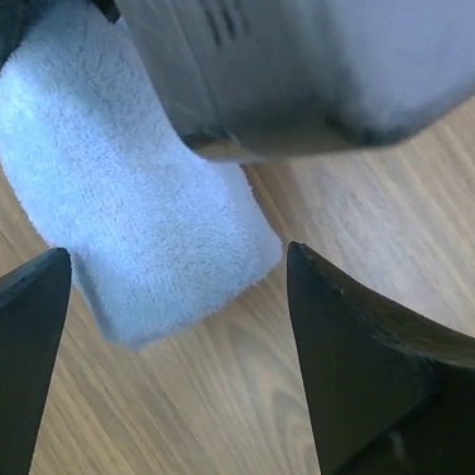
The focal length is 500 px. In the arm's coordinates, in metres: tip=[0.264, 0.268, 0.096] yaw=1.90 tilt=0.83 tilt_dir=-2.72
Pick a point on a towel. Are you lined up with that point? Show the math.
Towel: pixel (162, 226)
Spot straight below the gripper: (177, 257)
Gap right in the picture ~ -0.004 m
Gap up in the picture ~ 0.009 m
Picture right, in the arm's axes = (cos(yaw), sin(yaw)) = (cos(1.90), sin(1.90)) = (-0.323, 0.946)
Picture up, in the arm's axes = (-sin(yaw), cos(yaw)) = (-0.946, -0.323)
Move = gap right * picture right + gap up * picture up = -0.004 * (-0.323, 0.946) + 0.009 * (-0.946, -0.323) = (-0.007, -0.007) m
Goal = tip + move = (0.264, 0.268) + (-0.007, -0.007) = (0.257, 0.261) m
Length of the move = sqrt((-0.007)**2 + (-0.007)**2) = 0.010 m
Lined up (within 0.02 m)? 0.010 < 0.02, so yes
